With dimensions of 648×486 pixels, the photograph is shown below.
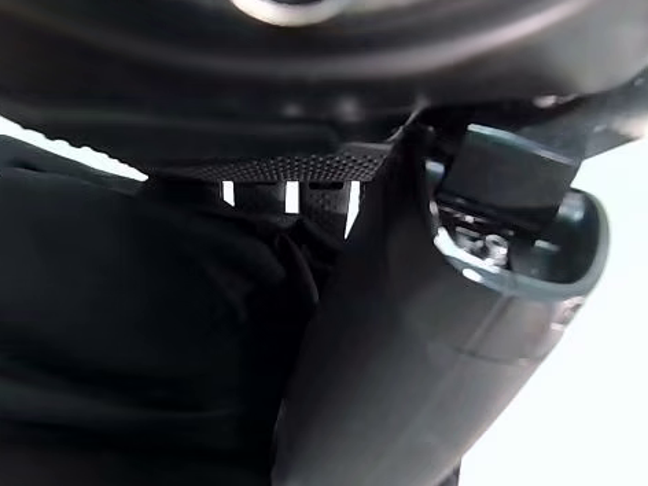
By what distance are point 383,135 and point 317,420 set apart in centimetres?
5.5

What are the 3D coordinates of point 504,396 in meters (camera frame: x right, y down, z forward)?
(0.028, 0.024, 0.065)

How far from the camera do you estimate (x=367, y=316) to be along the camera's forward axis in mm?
66

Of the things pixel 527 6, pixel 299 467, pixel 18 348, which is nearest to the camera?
pixel 527 6

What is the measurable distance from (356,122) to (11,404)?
0.145 m

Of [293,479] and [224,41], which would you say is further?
[293,479]

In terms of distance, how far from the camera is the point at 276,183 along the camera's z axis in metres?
0.097

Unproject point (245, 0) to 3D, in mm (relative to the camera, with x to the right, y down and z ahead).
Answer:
(-9, -28, 49)

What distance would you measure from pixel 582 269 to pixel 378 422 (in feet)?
0.131

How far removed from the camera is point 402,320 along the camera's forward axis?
0.199 ft

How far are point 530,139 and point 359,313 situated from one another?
1.35 inches

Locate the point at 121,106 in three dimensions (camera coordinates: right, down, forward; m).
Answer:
(-0.029, -0.019, 0.059)

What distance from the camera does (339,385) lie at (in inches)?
2.92

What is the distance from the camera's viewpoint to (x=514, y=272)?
5.8 cm

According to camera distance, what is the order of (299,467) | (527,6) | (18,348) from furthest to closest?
(18,348) > (299,467) > (527,6)

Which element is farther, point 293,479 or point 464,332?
point 293,479

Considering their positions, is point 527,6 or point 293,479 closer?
point 527,6

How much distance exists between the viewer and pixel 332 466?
8.1 cm

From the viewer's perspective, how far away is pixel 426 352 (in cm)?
6.1

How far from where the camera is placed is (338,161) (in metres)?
0.082

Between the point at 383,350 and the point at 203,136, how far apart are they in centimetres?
4.4

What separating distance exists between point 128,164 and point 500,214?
6.4cm

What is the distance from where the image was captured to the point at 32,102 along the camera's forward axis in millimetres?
59
